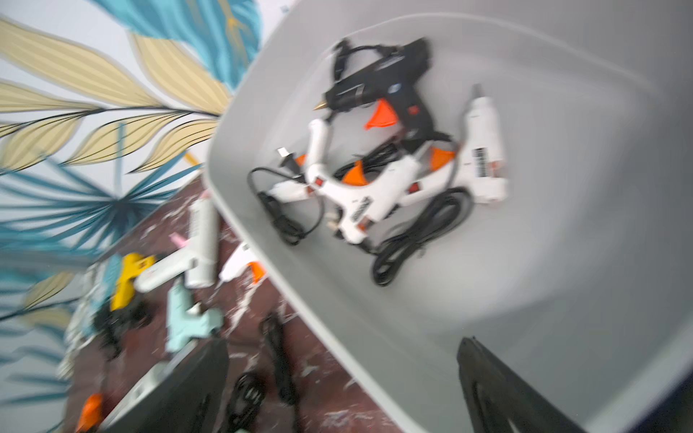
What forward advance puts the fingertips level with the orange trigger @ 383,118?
~25.9 centimetres
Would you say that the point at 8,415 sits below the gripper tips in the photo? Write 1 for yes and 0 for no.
1
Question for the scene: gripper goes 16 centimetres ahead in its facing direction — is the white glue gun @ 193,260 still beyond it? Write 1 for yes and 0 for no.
1
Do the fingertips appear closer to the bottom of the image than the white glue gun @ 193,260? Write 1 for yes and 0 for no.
1
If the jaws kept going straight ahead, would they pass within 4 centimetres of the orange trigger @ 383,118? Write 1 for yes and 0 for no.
0
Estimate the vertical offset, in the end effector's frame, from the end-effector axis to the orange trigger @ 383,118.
5.1 centimetres up
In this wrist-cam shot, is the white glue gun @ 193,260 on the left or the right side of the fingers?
left
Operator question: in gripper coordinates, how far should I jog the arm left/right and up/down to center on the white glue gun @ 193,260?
24.0 centimetres left; 15.2 centimetres down
